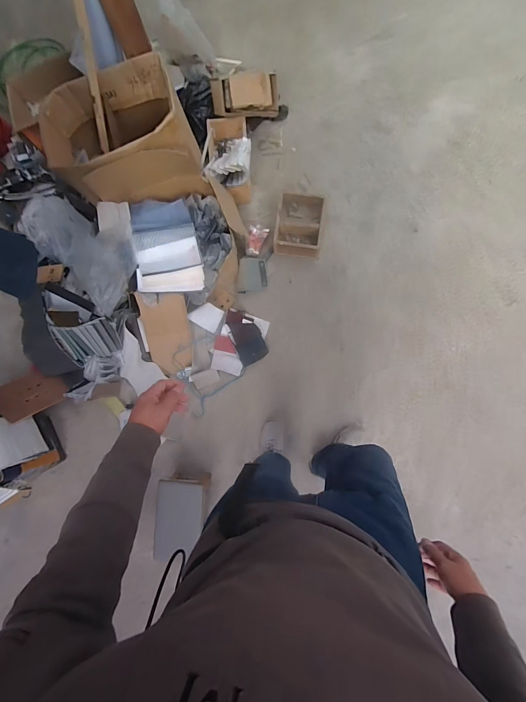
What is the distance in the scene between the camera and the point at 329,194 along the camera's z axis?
1.561 m

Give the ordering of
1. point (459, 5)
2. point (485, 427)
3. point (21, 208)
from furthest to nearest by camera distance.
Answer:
1. point (459, 5)
2. point (21, 208)
3. point (485, 427)

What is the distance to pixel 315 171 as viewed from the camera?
1585mm

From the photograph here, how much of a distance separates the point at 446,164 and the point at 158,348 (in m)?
1.602

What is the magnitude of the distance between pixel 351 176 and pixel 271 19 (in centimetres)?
93.6

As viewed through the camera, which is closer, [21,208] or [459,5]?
[21,208]

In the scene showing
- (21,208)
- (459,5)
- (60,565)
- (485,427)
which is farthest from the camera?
(459,5)

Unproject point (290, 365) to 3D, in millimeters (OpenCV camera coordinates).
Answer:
(123, 68, 1446)

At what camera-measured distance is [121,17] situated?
42.07 inches

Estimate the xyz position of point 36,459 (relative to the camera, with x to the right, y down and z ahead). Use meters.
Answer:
(-0.954, 0.458, 1.297)

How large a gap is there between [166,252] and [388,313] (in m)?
0.982

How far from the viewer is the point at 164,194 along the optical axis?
1.368 m

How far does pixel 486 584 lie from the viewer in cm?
122.2

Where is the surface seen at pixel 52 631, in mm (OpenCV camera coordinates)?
(-189, 252, 275)

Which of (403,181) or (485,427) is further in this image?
(403,181)

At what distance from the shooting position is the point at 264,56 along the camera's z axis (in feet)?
5.452

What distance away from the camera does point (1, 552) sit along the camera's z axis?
134.3 cm

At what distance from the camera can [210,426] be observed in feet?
4.759

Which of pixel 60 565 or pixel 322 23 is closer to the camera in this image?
pixel 60 565

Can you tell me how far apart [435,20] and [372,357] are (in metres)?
1.695

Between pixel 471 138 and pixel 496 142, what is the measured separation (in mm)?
112

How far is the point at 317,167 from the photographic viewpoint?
1.585 metres

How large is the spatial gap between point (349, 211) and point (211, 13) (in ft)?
3.971
